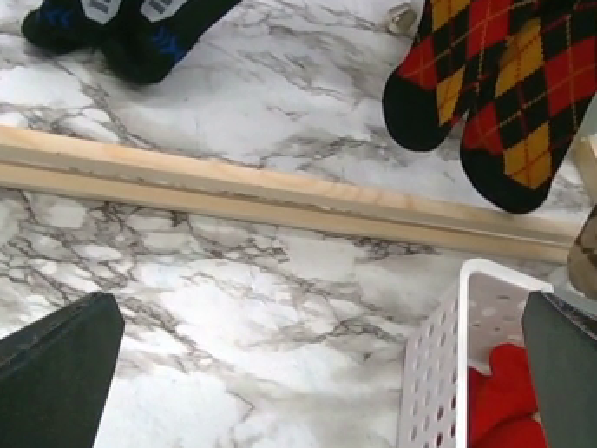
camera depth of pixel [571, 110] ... 17 inches
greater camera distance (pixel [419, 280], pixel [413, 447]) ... Pixel [419, 280]
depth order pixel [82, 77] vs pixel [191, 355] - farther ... Pixel [82, 77]
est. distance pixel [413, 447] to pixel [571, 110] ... 9 inches
